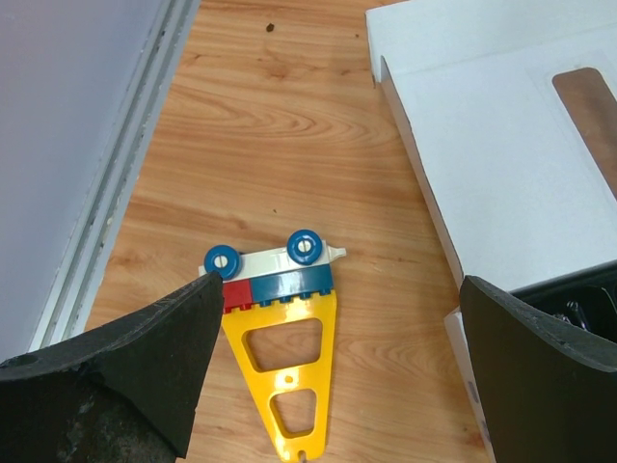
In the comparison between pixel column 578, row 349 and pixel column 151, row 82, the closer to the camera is pixel column 578, row 349.
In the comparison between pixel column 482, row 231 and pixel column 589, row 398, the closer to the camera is pixel column 589, row 398.
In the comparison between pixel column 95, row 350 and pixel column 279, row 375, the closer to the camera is pixel column 95, row 350.
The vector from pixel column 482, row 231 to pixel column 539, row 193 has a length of 57 millimetres.
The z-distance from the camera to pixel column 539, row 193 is 310 millimetres.
